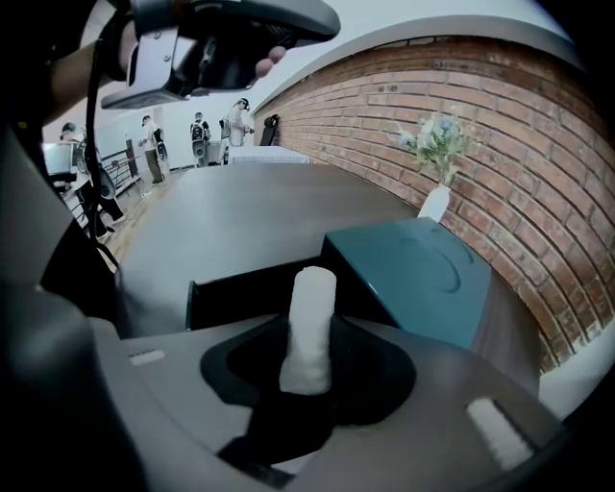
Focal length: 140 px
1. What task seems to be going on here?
A hand-held gripper seems to be working with an open box on the table, perhaps opening or closing it.
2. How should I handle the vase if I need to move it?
Hold it gently around its body and keep it upright so the flowers don't fall out or tip it over.
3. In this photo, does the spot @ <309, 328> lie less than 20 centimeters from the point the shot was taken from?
yes
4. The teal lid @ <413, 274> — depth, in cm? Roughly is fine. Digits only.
11
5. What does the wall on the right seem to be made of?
It seems to be made of reddish-brown bricks with pale mortar between them.
